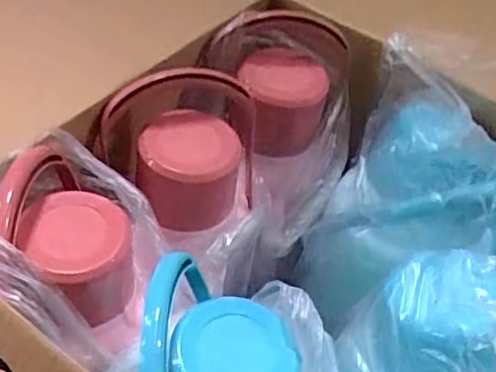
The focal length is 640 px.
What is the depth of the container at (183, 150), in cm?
63.9
